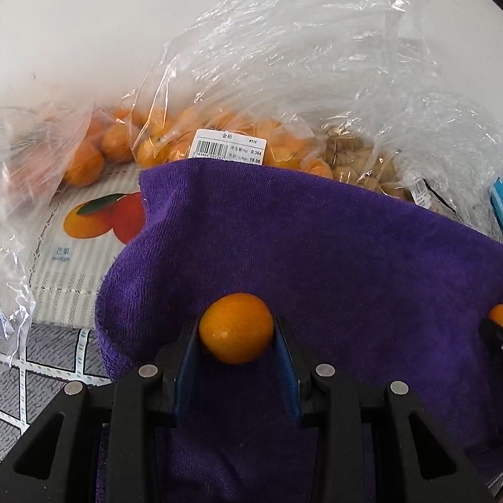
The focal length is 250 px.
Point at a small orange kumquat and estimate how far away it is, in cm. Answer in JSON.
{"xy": [236, 328], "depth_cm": 10.1}
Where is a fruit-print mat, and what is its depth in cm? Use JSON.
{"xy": [84, 236], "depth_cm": 15.9}
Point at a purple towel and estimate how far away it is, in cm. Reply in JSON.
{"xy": [322, 253], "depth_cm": 15.7}
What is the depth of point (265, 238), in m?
0.15
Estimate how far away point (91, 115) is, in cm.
15.9
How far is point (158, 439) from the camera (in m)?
0.09
